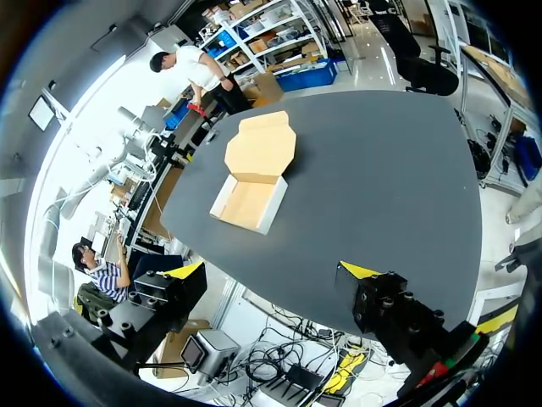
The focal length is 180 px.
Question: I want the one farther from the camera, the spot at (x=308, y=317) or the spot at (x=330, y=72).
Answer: spot at (x=330, y=72)

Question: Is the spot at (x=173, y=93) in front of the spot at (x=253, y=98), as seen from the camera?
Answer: no

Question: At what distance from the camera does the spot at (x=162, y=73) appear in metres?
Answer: 2.35

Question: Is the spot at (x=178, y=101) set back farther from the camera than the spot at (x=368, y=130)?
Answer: yes

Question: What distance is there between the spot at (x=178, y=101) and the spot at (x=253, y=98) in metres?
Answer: 1.05

